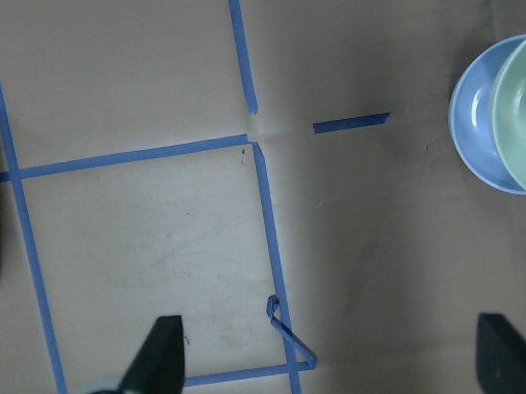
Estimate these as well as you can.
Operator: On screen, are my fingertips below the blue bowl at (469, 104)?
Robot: Yes.
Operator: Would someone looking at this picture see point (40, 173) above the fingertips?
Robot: Yes.
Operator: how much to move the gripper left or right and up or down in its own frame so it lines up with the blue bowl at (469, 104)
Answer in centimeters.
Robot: It's 14.6 centimeters to the right and 6.7 centimeters up.
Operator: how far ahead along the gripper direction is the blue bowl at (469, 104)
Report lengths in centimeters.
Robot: Close to 28.4 centimeters.
